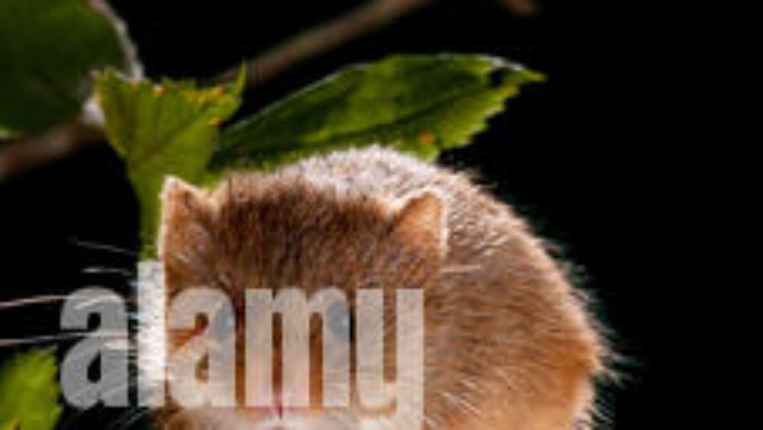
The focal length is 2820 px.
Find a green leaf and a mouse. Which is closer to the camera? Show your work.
Green leaf: at (378, 109), depth ~ 22.8 cm
Mouse: at (421, 337), depth ~ 25.6 cm
Compare the depths: 22.8 < 25.6
Closer: green leaf
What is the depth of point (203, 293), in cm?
25.3
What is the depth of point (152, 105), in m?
0.219
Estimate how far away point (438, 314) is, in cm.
25.8
